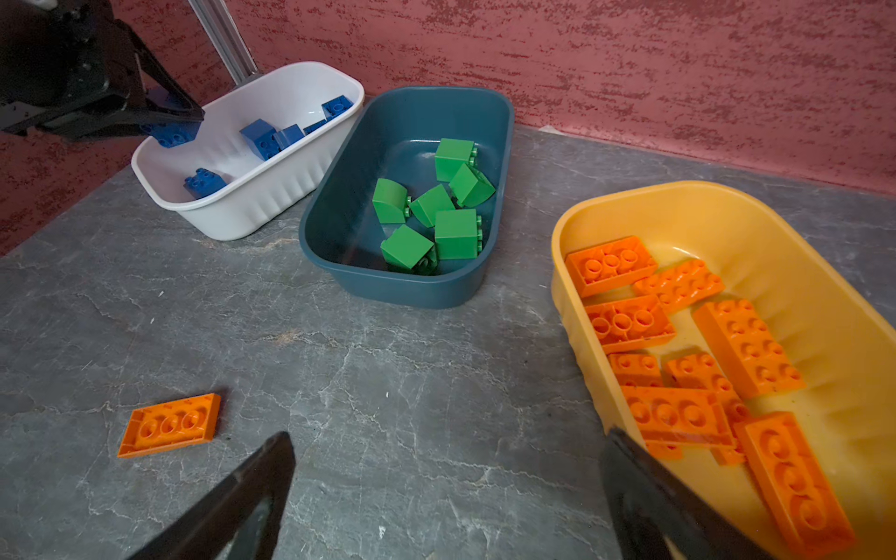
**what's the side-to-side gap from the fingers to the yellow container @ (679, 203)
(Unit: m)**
right: 0.196

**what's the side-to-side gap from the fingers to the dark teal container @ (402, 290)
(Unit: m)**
left: 0.028

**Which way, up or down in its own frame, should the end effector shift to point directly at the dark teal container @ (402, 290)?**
down

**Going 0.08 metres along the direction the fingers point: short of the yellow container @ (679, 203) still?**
yes

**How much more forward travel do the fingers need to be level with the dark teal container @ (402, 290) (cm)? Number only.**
15.0

